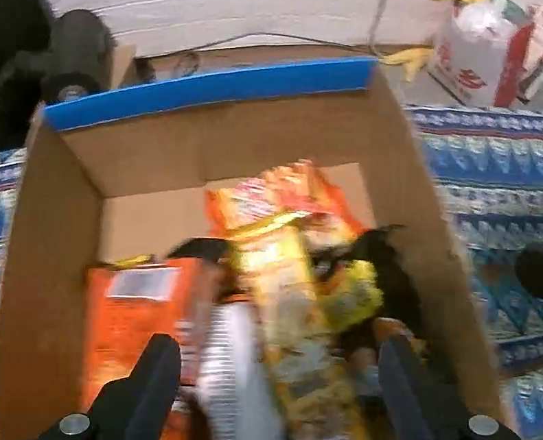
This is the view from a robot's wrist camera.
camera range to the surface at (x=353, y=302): 22.0 centimeters
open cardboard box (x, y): (x=52, y=251)
